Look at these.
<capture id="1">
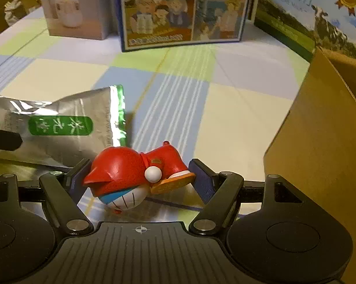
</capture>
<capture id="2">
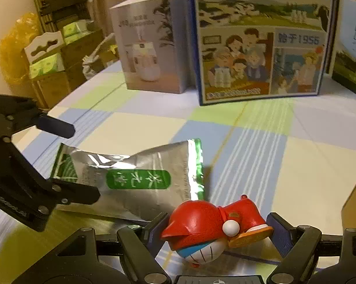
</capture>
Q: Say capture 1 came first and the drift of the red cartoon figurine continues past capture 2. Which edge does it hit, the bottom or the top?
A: The bottom
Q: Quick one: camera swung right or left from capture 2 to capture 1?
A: Right
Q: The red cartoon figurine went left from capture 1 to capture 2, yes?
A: No
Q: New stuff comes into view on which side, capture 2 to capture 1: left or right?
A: Right
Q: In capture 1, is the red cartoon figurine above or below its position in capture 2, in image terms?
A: Above
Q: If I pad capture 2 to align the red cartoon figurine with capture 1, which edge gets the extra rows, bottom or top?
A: Bottom
